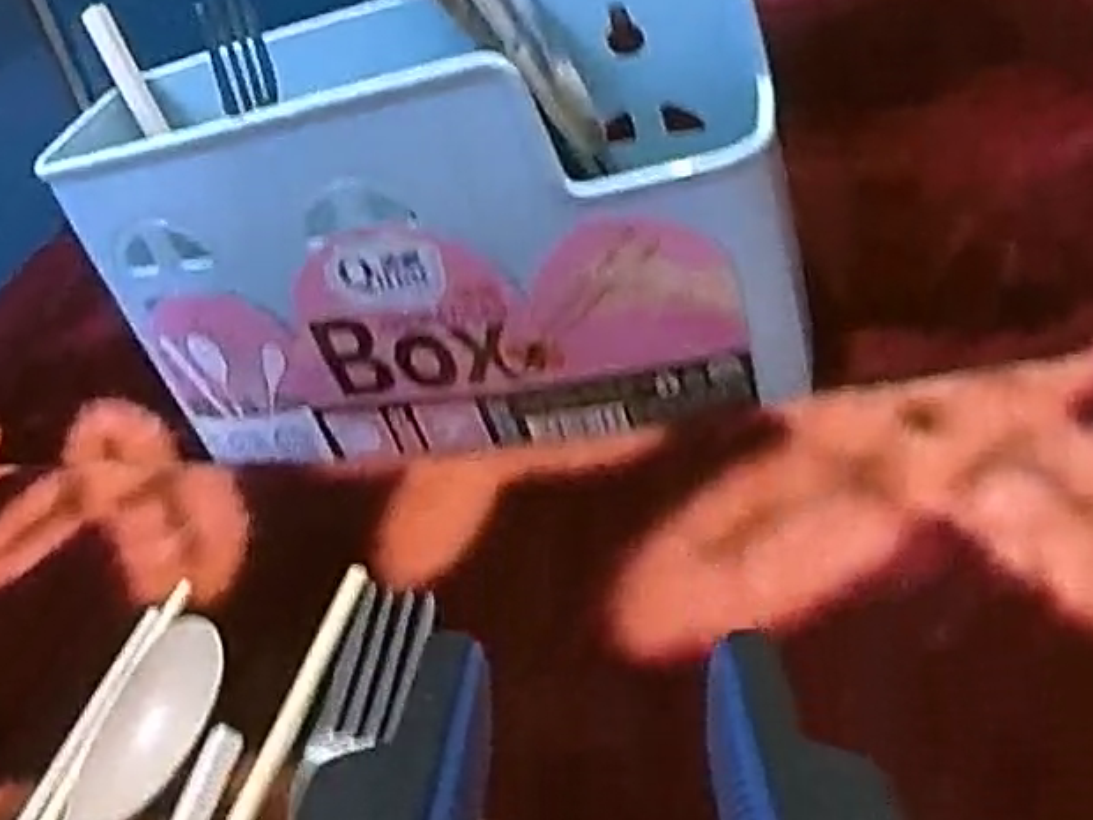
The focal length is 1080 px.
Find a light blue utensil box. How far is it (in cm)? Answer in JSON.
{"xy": [356, 268], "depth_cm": 25.9}
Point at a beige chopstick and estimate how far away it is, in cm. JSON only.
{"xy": [327, 633], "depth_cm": 23.4}
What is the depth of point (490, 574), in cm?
24.6
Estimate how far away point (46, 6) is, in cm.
66.2
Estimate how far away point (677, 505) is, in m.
0.248
